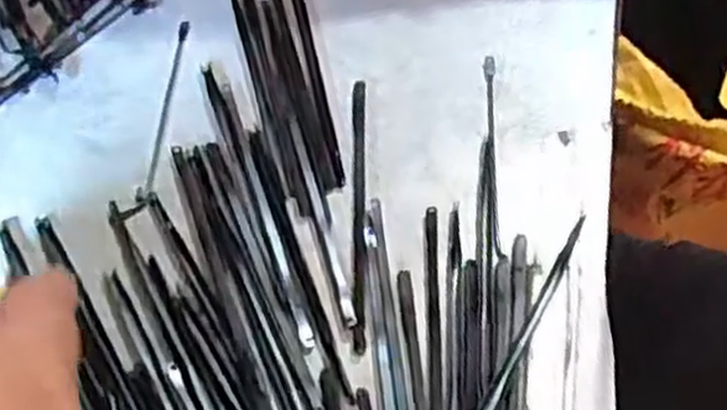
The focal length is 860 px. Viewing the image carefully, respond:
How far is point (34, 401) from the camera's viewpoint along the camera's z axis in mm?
166

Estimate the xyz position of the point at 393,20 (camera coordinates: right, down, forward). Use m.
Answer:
(0.011, -0.068, 0.322)

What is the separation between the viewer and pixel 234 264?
0.260 m

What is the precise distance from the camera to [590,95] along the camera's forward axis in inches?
11.94

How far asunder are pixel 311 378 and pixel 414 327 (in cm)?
3.3

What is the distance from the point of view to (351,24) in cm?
32.1

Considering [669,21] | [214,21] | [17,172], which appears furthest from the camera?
[669,21]

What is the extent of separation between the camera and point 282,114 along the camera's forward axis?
29.4 centimetres

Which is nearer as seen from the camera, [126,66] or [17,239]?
[17,239]

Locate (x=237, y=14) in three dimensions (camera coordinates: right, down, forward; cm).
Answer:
(-4.6, -7.0, 31.9)

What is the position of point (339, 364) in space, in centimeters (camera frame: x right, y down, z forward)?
(-0.7, 4.5, 24.2)

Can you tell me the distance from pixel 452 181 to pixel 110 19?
0.138m

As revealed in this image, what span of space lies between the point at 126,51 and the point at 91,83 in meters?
0.017

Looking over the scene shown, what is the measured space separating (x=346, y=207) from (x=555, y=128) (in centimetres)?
7.9

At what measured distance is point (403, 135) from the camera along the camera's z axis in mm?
290

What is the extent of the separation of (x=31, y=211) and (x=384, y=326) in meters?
0.115

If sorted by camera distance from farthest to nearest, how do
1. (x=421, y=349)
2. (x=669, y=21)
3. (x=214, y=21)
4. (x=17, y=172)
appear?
1. (x=669, y=21)
2. (x=214, y=21)
3. (x=17, y=172)
4. (x=421, y=349)

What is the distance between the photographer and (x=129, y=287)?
25.3cm

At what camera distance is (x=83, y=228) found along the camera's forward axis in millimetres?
263

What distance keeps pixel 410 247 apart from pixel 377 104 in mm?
58

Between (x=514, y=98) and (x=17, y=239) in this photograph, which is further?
(x=514, y=98)

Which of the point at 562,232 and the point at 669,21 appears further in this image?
the point at 669,21

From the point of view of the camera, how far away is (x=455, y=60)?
1.025 feet
